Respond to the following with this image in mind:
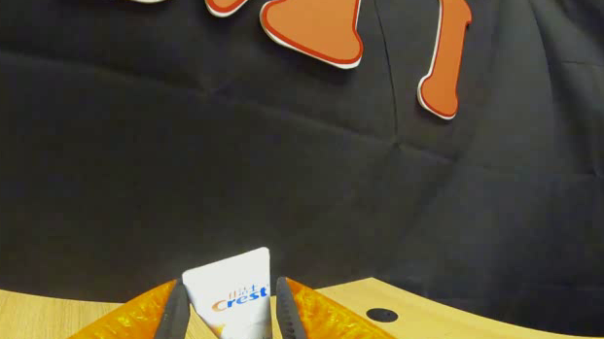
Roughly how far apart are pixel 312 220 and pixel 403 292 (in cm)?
32.9

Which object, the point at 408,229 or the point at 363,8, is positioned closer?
the point at 363,8

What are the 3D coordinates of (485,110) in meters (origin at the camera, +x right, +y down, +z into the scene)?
(0.513, -0.168, 0.732)

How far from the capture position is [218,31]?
0.958ft

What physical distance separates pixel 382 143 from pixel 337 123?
0.364 feet

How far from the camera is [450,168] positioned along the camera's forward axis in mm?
668

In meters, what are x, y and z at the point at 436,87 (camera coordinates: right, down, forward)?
(0.268, -0.171, 0.549)

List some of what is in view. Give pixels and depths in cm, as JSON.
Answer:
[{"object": "white toothpaste tube", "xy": [234, 314], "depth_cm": 12.8}]

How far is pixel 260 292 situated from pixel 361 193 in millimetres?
383

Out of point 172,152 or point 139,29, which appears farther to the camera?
point 172,152

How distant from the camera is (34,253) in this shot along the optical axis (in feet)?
0.785

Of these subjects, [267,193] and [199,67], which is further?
[267,193]

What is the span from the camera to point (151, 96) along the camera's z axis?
27.4cm

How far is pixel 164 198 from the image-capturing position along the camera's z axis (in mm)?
314

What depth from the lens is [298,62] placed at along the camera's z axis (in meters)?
0.362

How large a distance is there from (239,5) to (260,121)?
155 millimetres

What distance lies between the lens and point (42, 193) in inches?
9.14

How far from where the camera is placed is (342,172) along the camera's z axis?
0.460 m
